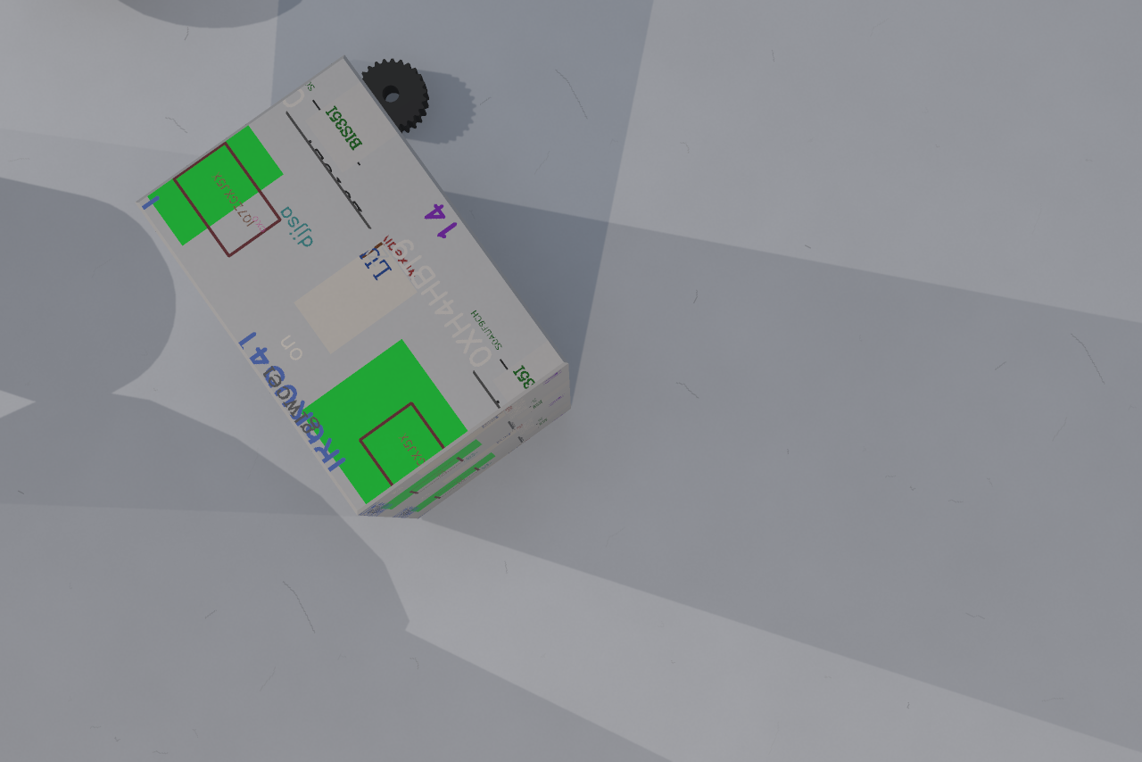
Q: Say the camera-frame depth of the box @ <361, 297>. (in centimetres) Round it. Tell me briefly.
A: The box @ <361, 297> is at a depth of 41 centimeters.
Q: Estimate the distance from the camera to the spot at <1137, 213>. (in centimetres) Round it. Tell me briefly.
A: The spot at <1137, 213> is at a depth of 57 centimeters.
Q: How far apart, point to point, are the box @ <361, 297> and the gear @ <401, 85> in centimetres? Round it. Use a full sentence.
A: The segment joining the box @ <361, 297> and the gear @ <401, 85> has a length of 17 centimeters.
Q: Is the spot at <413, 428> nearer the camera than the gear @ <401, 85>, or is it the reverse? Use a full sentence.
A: In the depth comparison of the spot at <413, 428> and the gear @ <401, 85>, the closer one is the spot at <413, 428>.
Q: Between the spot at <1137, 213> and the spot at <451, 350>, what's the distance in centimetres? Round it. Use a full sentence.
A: Measured in 3D, the distance from the spot at <1137, 213> to the spot at <451, 350> is 27 centimeters.
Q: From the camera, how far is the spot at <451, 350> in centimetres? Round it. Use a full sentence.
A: The z-distance from the camera to the spot at <451, 350> is 41 centimeters.
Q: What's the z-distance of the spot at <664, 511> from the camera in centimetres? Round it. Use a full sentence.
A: In camera coordinates, the spot at <664, 511> has a depth of 56 centimeters.
